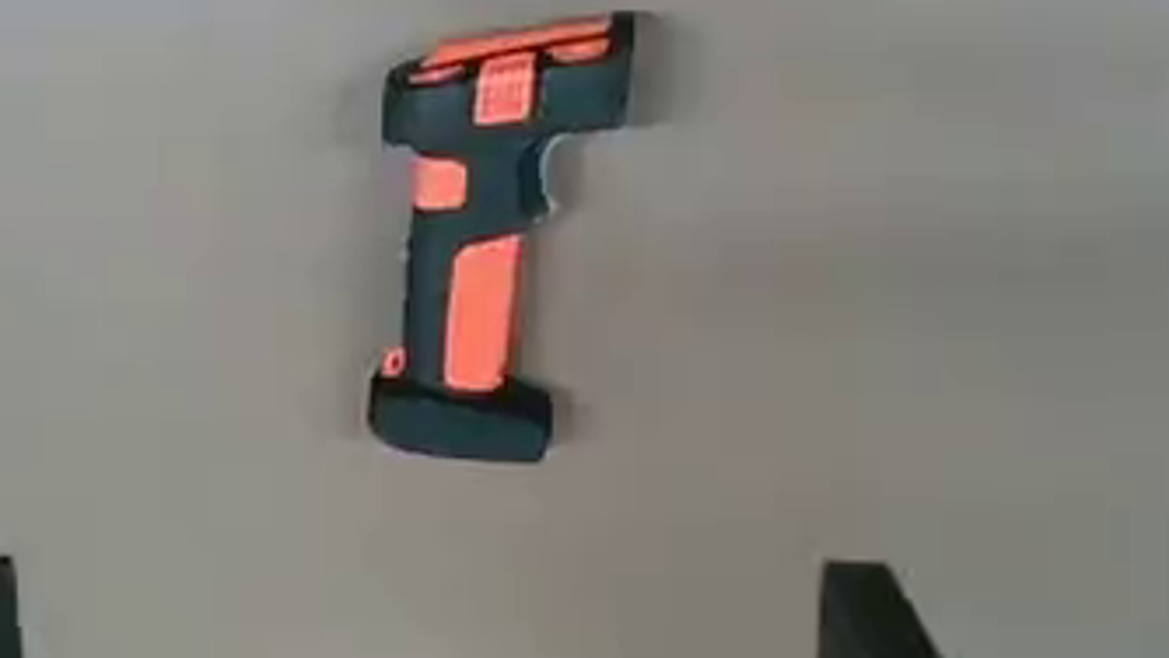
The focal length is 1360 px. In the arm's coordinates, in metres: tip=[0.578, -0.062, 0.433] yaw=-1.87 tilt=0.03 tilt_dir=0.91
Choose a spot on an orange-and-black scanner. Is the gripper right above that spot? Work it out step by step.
Orange-and-black scanner: pixel (484, 229)
Going straight down, the gripper lands at: (518, 155)
Offset right in the picture ≈ -0.015 m
Offset up in the picture ≈ -0.031 m
Picture right, in the arm's axes = (cos(yaw), sin(yaw)) = (cos(-1.87), sin(-1.87)) = (-0.295, -0.956)
Picture up, in the arm's axes = (-sin(yaw), cos(yaw)) = (0.956, -0.295)
Move = offset right × picture right + offset up × picture up = -0.015 × (-0.295, -0.956) + (-0.031) × (0.956, -0.295) = (-0.025, 0.023) m
Goal = tip + move = (0.578, -0.062) + (-0.025, 0.023) = (0.553, -0.039) m
Distance to move = √((-0.025)² + 0.023²) = 0.034 m
Lined up (within 0.02 m)? 0.034 ≥ 0.02, so no
